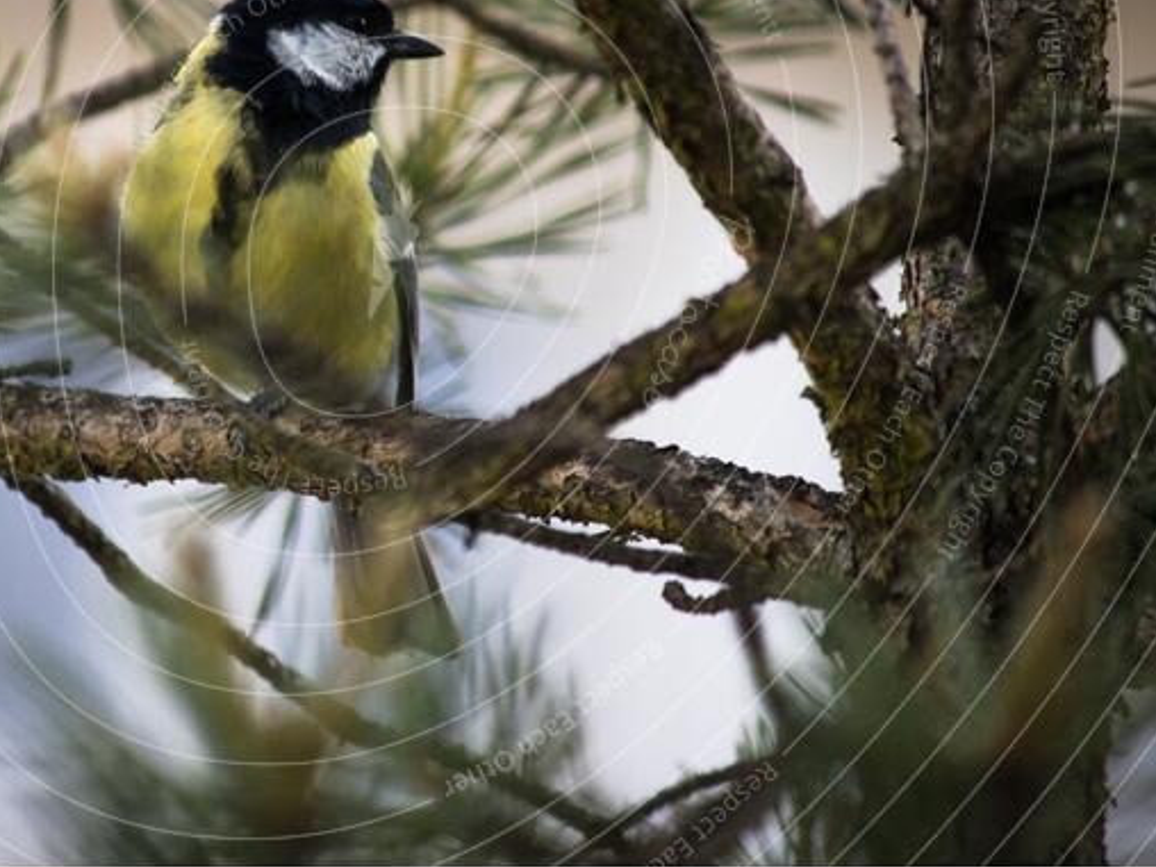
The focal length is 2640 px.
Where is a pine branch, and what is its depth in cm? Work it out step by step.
Pixel: (278, 667)
Opposite edges: (5, 481), (597, 836)
Size in the image = sqrt((597 - 5)^2 + (836 - 481)^2) = 690 px
Physical size ≈ 10.2 cm
Depth = focal length * physical size / size in the image = 2640 * 10.2 / 690 = 39.0 cm
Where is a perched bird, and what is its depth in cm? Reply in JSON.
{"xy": [294, 244], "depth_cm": 53.4}
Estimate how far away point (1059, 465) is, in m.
0.388
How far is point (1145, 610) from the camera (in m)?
0.375
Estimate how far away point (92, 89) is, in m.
0.498
